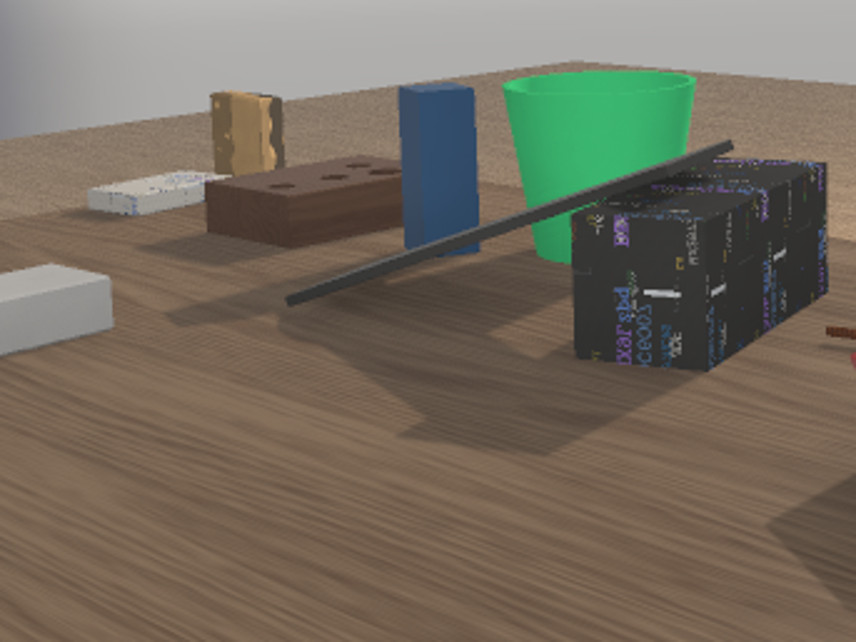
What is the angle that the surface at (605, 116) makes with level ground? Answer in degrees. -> 80
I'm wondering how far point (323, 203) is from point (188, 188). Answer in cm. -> 13.6
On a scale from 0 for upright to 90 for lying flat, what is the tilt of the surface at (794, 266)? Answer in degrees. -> 0
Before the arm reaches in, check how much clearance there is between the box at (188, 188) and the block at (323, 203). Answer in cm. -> 6.3
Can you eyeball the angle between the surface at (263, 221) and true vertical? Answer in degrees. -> 0
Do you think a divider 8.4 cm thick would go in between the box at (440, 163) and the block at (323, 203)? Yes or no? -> No
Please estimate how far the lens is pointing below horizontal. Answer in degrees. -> 14
